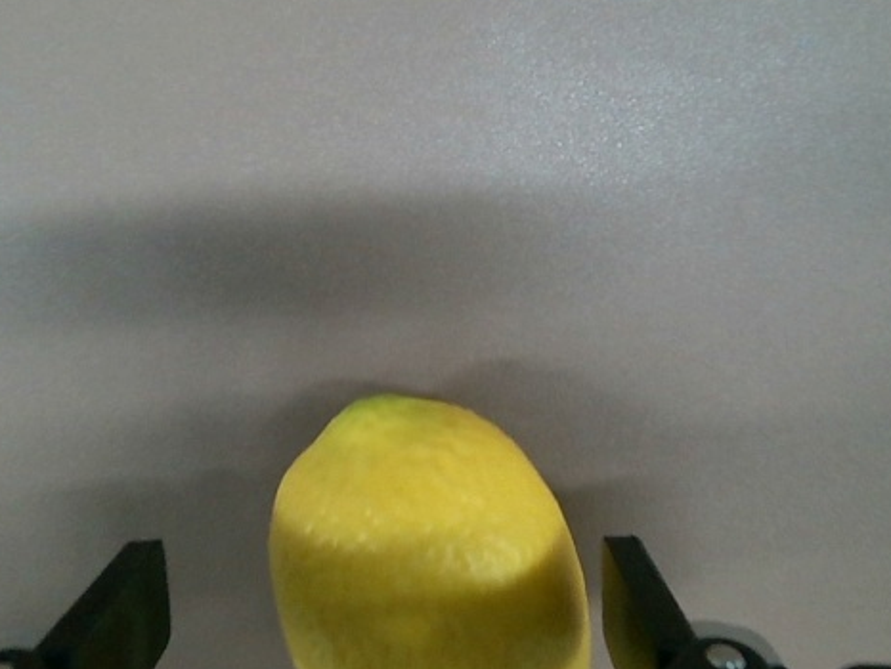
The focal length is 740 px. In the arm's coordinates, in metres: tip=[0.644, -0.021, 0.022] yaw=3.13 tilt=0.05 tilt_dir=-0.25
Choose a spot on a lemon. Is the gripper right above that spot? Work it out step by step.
Lemon: pixel (433, 574)
Where the gripper would land: (386, 549)
Gap right in the picture: about 0.011 m
Gap up in the picture: about 0.007 m (measured parallel to the ground, though from here the point appears below the landing spot)
Picture right, in the arm's axes = (cos(yaw), sin(yaw)) = (cos(3.13), sin(3.13)) = (-1.000, 0.012)
Picture up, in the arm's axes = (-sin(yaw), cos(yaw)) = (-0.012, -1.000)
Move = gap right * picture right + gap up * picture up = 0.011 * (-1.000, 0.012) + 0.007 * (-0.012, -1.000) = (-0.011, -0.007) m
Goal = tip + move = (0.644, -0.021) + (-0.011, -0.007) = (0.633, -0.028) m
Distance to move = sqrt((-0.011)^2 + (-0.007)^2) = 0.013 m
Lined up (within 0.02 m)? 0.013 < 0.02, so yes
